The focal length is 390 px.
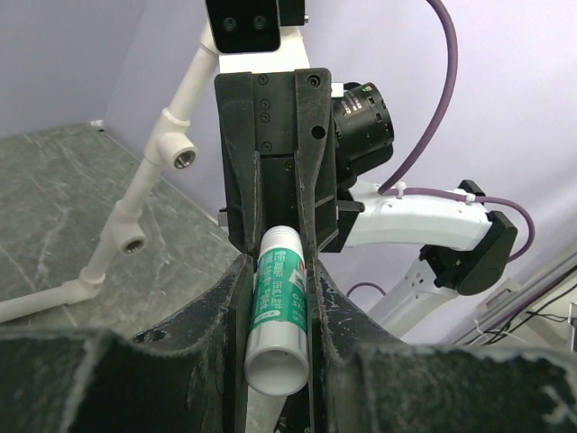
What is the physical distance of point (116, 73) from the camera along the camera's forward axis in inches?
35.75

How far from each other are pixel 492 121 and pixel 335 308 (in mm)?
786

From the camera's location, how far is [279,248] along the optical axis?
14.3cm

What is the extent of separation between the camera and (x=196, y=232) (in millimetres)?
854

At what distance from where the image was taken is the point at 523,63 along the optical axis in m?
0.697

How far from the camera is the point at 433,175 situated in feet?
2.666

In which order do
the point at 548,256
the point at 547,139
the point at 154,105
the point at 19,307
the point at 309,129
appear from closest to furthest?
the point at 309,129, the point at 19,307, the point at 547,139, the point at 548,256, the point at 154,105

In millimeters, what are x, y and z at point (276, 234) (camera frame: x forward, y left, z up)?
(160, 5, -8)

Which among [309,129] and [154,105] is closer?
[309,129]

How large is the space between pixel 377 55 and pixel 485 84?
212 millimetres

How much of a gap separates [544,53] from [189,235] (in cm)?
76.4

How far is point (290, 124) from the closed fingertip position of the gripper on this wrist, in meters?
0.116

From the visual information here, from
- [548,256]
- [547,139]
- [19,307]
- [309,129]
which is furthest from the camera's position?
[548,256]

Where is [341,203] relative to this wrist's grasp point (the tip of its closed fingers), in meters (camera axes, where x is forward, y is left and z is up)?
(0.223, -0.052, 0.031)

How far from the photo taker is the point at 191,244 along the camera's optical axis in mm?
815

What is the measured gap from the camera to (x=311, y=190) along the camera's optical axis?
0.198m

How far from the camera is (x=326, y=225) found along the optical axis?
227 mm

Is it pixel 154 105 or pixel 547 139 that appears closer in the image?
pixel 547 139

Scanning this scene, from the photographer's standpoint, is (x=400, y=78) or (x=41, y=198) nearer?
(x=41, y=198)

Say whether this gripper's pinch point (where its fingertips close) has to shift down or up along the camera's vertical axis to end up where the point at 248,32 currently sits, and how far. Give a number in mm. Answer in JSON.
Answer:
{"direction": "up", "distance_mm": 131}

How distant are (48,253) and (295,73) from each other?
22.16 inches

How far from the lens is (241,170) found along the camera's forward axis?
212 millimetres

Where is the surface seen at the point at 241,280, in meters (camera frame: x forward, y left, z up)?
(0.120, 0.014, -0.020)

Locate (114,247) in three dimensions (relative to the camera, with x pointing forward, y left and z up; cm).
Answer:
(52.8, 23.4, -4.2)

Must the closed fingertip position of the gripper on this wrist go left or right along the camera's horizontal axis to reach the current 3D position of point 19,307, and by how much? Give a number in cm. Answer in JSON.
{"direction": "left", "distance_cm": 34.7}

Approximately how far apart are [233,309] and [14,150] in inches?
32.47

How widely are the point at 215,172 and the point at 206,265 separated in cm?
24.8
